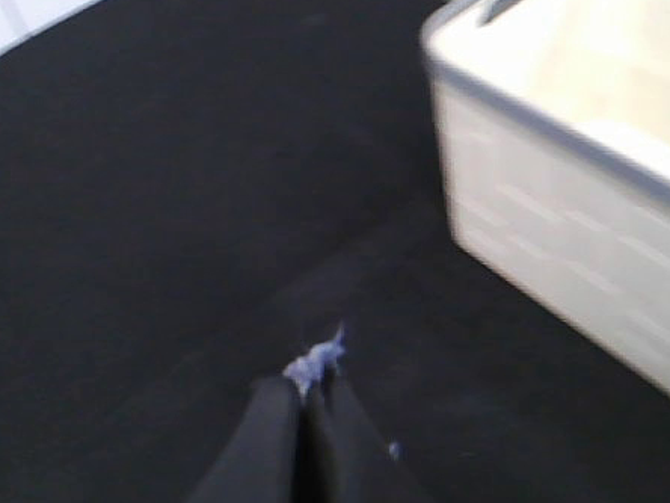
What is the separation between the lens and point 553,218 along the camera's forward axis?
52.9cm

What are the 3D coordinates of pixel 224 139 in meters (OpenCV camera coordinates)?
(-0.119, -0.119, 0.788)

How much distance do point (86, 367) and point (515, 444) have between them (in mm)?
351

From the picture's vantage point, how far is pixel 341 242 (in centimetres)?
68.3

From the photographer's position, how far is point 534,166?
0.506 metres

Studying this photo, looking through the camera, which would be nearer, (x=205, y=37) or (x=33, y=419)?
(x=33, y=419)

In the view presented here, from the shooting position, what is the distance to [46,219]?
74.3 cm

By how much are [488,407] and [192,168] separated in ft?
1.265

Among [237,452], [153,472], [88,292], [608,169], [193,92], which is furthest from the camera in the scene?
[193,92]

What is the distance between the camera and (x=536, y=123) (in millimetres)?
475

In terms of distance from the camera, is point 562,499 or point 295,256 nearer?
point 562,499

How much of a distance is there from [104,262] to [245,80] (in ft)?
0.914

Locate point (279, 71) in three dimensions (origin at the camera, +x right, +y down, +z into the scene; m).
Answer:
(-0.063, -0.206, 0.849)

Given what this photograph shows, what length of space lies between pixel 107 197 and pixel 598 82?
19.23 inches

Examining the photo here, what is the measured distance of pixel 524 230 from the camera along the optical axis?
1.868 ft

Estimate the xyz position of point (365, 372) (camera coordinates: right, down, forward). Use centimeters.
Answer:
(2.4, 9.6, 59.8)

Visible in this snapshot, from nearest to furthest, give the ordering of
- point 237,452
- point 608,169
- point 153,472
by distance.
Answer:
1. point 237,452
2. point 608,169
3. point 153,472

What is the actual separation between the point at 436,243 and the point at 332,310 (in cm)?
11.3

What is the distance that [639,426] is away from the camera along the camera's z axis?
21.53 inches

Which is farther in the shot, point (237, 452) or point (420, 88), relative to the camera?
point (420, 88)

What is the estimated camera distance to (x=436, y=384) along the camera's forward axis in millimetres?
585

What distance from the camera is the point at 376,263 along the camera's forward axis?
662mm

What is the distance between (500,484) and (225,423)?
0.682ft
